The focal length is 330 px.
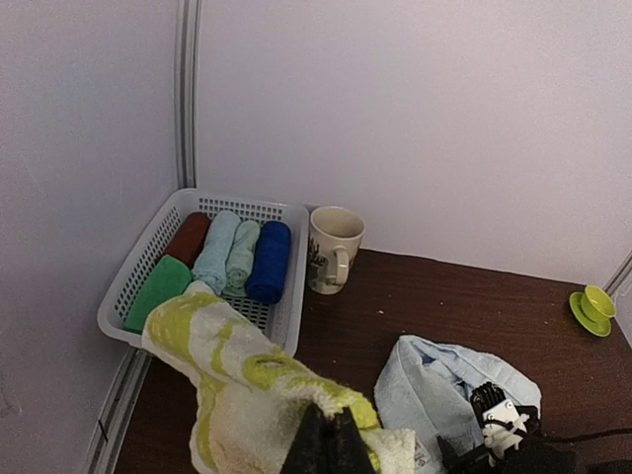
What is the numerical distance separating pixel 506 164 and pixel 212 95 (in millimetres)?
579

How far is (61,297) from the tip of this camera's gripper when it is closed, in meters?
0.363

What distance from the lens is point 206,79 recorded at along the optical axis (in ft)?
1.682

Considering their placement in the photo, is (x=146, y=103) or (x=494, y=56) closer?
(x=146, y=103)

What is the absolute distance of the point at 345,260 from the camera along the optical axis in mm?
499

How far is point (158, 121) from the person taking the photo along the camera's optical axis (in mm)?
471

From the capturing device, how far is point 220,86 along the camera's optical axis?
0.522 meters

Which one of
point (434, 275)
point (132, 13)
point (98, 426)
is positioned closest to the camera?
point (132, 13)

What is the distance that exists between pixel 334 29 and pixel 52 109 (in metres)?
0.424

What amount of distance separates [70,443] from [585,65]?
1035 millimetres

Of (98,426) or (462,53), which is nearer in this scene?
(98,426)

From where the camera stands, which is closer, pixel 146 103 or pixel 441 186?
pixel 146 103

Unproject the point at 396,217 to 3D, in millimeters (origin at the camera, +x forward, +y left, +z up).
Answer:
(679, -150, 60)

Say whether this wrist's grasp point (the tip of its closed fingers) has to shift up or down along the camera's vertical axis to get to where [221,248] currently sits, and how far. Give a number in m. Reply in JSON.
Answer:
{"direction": "up", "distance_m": 0.050}

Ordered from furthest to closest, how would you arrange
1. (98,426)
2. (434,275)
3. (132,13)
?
(434,275), (98,426), (132,13)

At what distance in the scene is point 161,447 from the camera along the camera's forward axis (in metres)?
0.336

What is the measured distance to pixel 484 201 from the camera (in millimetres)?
644

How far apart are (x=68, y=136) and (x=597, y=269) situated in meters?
1.182

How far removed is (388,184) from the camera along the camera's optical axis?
2.074 ft

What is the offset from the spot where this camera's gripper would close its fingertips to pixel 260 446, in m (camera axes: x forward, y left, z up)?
(0.002, 0.022, -0.013)

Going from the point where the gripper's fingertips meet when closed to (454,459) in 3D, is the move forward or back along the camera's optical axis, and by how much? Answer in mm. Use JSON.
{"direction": "forward", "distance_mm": 223}

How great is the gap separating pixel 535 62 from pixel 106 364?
873 millimetres

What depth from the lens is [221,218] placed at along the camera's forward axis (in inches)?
22.99

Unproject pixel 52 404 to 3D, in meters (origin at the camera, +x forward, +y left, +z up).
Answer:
(0.269, 0.318, -0.184)

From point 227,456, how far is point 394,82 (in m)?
0.565

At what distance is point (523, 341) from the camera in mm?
582

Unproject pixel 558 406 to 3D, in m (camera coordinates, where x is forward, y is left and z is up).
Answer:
(0.464, -0.435, -0.296)
